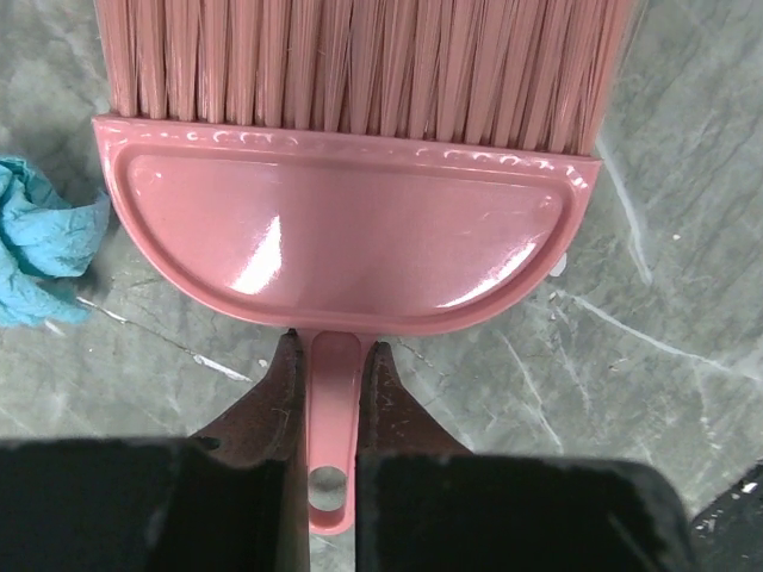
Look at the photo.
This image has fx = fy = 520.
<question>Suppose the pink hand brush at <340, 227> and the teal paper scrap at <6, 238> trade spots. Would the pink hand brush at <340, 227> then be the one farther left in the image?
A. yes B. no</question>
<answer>A. yes</answer>
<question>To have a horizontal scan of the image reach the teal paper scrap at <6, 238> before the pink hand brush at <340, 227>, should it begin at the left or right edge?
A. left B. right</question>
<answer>A. left</answer>
